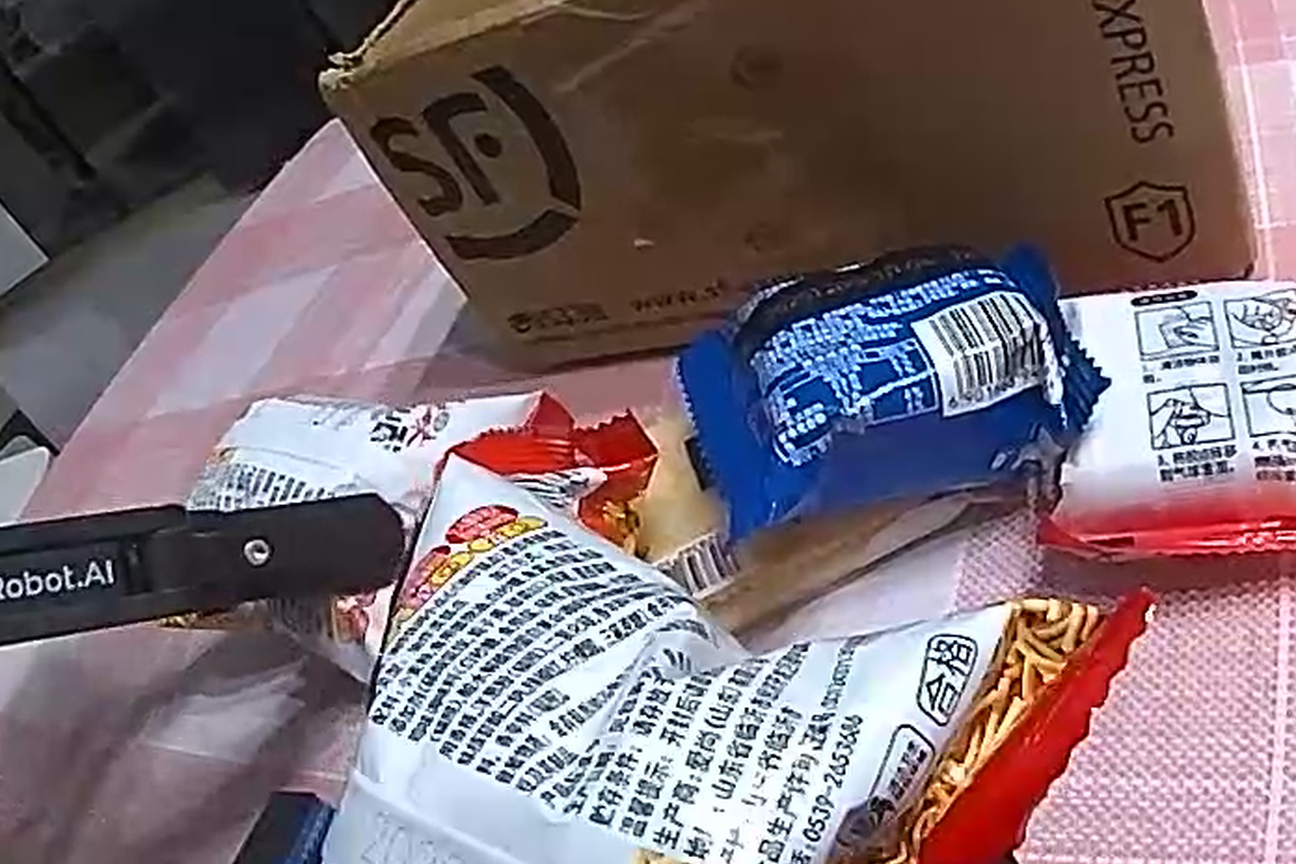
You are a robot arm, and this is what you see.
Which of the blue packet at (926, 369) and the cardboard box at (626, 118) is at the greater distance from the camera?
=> cardboard box
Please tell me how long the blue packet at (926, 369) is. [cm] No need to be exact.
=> 7
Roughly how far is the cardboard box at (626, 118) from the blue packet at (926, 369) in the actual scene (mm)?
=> 100
